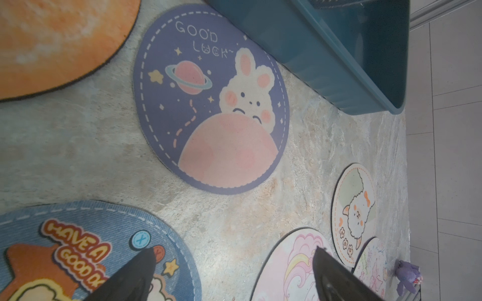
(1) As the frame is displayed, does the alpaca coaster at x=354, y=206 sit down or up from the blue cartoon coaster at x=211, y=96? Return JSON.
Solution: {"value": "down"}
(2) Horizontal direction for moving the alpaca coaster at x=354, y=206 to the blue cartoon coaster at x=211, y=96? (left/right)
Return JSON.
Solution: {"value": "left"}
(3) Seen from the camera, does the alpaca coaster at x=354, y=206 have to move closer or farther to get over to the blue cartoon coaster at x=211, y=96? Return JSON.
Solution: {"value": "closer"}
